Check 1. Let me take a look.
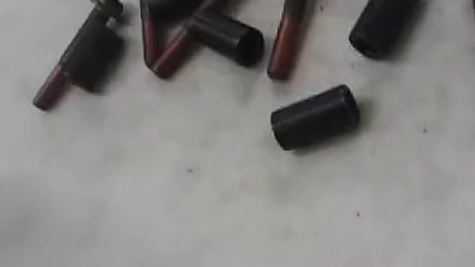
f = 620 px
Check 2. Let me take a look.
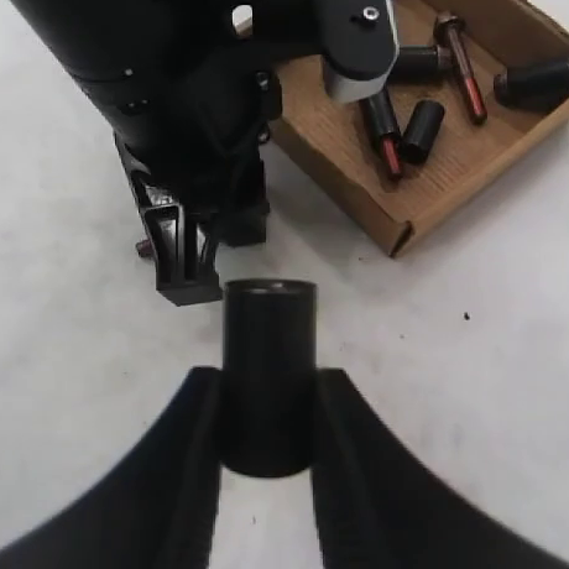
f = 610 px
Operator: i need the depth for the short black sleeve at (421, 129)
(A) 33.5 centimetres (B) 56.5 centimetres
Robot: A
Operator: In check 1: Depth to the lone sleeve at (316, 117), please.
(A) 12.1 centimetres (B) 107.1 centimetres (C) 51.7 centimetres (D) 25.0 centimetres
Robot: D
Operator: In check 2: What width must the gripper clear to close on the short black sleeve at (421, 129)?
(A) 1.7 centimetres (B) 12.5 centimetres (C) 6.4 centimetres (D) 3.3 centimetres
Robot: A
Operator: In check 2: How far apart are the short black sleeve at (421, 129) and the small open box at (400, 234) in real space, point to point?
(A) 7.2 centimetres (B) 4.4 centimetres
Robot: A
